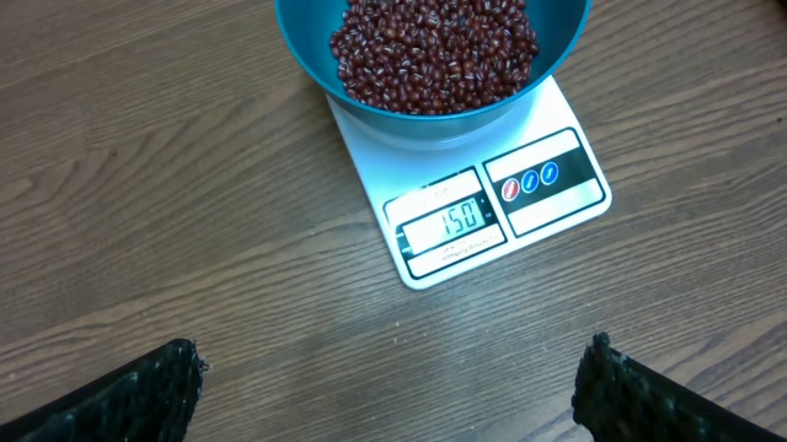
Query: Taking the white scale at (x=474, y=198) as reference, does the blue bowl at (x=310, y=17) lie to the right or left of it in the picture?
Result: left
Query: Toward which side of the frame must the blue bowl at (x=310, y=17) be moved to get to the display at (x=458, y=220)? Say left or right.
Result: right
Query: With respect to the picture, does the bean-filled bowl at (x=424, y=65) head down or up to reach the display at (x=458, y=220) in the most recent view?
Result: down
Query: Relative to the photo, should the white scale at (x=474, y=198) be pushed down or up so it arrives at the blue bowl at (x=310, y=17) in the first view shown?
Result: up
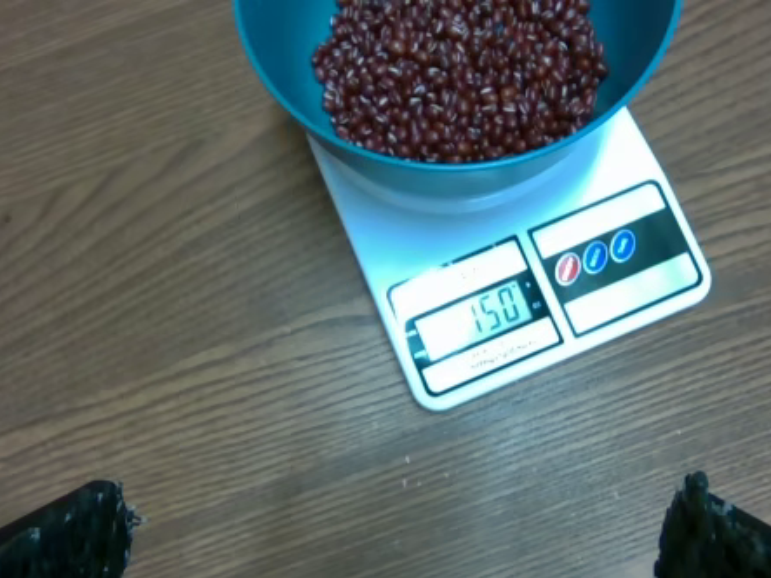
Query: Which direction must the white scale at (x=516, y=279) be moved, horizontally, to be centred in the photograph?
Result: left
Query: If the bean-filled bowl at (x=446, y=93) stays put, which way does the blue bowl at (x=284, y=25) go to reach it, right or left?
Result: right
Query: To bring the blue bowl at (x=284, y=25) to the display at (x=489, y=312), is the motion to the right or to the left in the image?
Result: right
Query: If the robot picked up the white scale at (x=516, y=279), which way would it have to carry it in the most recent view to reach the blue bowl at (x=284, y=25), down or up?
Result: up
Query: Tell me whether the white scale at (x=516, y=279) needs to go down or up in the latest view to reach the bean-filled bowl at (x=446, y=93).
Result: up
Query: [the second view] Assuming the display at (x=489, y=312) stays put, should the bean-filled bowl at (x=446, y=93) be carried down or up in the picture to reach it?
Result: down
